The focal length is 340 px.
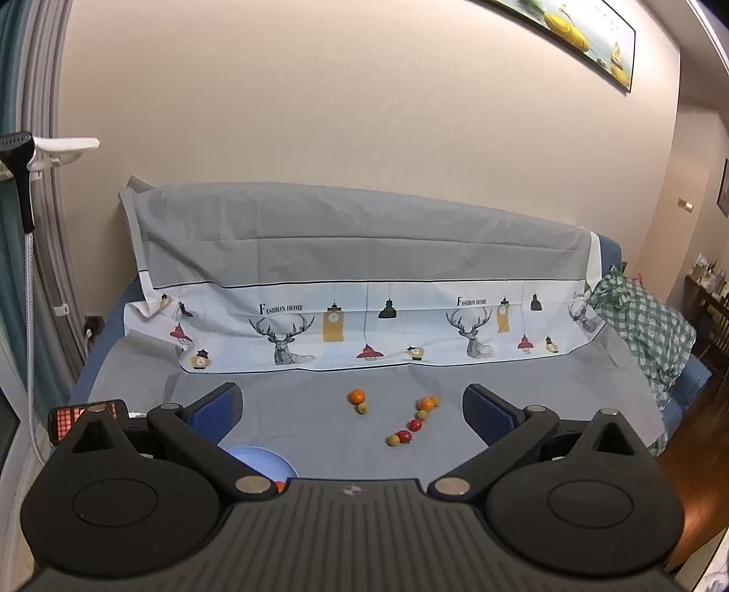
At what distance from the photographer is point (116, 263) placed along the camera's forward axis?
922mm

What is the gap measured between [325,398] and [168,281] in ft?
1.660

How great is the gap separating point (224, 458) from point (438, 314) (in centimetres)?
101.7

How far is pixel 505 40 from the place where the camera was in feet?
2.681

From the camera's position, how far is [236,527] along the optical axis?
46mm

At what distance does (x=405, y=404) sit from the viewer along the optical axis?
82.7 cm

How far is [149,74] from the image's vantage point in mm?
670

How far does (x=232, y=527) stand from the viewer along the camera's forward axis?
46 mm

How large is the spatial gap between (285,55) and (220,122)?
0.881 ft

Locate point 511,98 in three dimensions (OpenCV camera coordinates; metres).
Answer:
(0.547, -0.724, 0.937)

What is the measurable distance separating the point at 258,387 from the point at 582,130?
1.527m

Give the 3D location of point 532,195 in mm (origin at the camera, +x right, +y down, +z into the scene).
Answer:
(689, -423, 1144)

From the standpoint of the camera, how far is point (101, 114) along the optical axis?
0.677 m

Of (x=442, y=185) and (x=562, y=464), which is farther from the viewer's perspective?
(x=442, y=185)

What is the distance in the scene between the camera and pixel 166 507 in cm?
4.7

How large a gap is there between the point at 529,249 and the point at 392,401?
73.0 cm

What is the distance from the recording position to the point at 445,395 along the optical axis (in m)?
0.872

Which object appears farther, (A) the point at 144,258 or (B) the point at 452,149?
(B) the point at 452,149

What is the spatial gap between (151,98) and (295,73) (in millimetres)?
431

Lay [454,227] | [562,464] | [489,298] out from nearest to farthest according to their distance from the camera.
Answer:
[562,464]
[454,227]
[489,298]

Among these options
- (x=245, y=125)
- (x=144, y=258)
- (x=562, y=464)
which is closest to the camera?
(x=562, y=464)

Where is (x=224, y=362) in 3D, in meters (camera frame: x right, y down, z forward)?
(-0.351, 0.155, 0.853)

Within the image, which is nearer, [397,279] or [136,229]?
[136,229]
